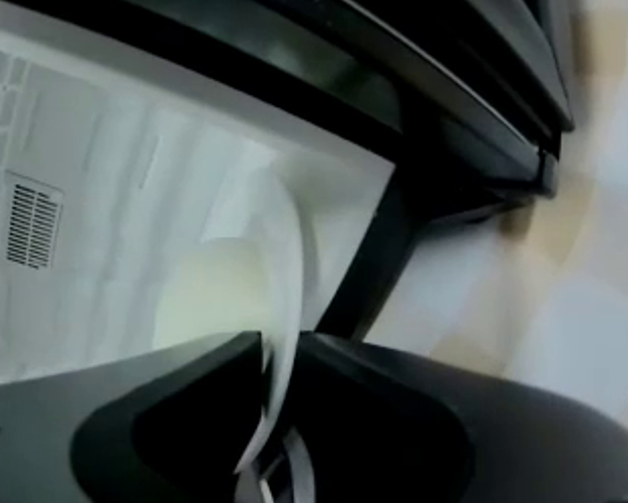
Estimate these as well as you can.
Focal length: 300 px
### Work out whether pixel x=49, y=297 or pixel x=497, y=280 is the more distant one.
pixel x=49, y=297

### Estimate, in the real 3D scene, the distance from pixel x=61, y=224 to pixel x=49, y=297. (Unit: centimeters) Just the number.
9.4

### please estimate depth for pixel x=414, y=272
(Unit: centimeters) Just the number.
14.8

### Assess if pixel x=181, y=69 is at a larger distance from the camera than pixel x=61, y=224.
no

